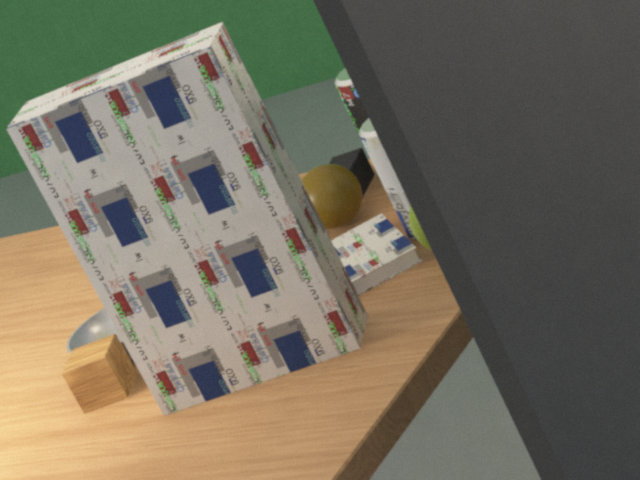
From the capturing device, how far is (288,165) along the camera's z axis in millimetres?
1724

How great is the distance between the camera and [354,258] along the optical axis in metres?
1.890

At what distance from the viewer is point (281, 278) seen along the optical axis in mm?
1718

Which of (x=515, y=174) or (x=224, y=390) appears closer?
(x=515, y=174)

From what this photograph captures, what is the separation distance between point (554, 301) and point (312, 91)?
4391 millimetres

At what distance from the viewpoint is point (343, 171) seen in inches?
78.93

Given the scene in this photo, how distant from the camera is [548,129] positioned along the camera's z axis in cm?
140.9

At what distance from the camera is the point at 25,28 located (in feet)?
19.971

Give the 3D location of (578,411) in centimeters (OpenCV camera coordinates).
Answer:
(18.2, 12.1, 138.5)

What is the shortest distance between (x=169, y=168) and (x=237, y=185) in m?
0.060

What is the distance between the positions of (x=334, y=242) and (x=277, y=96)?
3.931m

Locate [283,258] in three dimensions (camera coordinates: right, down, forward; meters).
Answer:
(-0.032, 0.016, 1.709)

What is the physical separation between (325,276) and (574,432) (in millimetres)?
394

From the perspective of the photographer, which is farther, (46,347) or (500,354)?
(46,347)

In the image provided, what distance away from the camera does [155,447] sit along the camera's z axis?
1744mm

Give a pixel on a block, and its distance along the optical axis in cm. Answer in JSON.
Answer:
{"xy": [99, 373], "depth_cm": 186.6}

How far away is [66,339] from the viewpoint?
2.093 metres

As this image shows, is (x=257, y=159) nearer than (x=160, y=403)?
Yes
